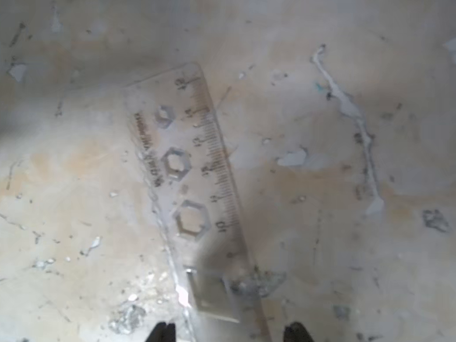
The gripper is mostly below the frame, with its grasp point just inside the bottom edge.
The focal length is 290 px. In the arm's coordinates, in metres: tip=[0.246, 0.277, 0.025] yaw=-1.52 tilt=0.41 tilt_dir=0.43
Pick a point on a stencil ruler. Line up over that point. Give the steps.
Stencil ruler: pixel (174, 127)
Going straight down, the gripper lands at: (232, 308)
Offset right in the picture ≈ -0.023 m
Offset up in the picture ≈ 0.063 m
Picture right, in the arm's axes = (cos(yaw), sin(yaw)) = (cos(-1.52), sin(-1.52)) = (0.051, -0.999)
Picture up, in the arm's axes = (-sin(yaw), cos(yaw)) = (0.999, 0.051)
Move = offset right · picture right + offset up · picture up = -0.023 · (0.051, -0.999) + 0.063 · (0.999, 0.051) = (0.062, 0.026) m
New position = tip + move = (0.246, 0.277) + (0.062, 0.026) = (0.308, 0.303) m
Length of the move = √(0.062² + 0.026²) = 0.067 m
Lined up before moving (within 0.02 m)? 0.067 ≥ 0.02, so no
